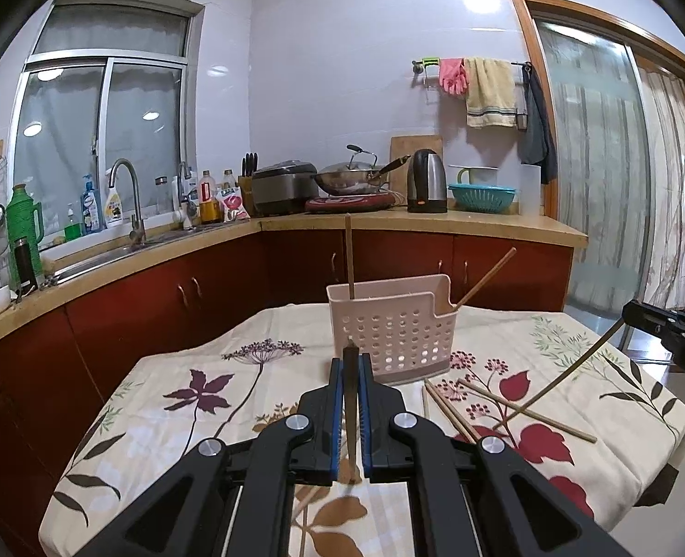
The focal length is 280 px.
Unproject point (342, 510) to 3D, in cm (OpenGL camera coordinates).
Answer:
(-0.1, -22.7, -20.9)

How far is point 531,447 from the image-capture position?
0.240 meters

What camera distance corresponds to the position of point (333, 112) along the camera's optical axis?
1.361 m

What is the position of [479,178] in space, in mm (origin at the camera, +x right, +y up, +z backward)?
(543, 408, -989)

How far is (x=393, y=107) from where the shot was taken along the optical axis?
1216 mm

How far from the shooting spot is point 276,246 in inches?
42.42

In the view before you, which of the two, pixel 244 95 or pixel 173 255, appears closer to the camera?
pixel 173 255

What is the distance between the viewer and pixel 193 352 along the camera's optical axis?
53.3cm

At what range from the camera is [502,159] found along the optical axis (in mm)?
1063

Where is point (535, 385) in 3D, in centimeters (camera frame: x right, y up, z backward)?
(30.4, -16.3, -34.3)

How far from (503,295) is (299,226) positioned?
72.0 cm

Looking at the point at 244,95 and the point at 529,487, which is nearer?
the point at 529,487

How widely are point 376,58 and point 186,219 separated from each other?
127.3 centimetres

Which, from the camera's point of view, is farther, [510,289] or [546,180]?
[546,180]

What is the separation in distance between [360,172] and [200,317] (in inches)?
30.72

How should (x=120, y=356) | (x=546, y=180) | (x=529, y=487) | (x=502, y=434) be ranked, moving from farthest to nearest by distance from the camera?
(x=546, y=180) > (x=120, y=356) > (x=502, y=434) > (x=529, y=487)

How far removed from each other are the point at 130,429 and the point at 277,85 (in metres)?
1.849

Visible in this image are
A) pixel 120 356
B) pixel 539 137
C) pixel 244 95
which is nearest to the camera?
pixel 120 356

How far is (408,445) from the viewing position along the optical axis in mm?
67

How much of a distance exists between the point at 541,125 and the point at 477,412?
3.895ft

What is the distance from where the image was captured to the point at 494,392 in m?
0.349

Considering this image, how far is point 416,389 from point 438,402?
0.146 feet

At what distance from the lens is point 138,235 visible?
0.955 metres
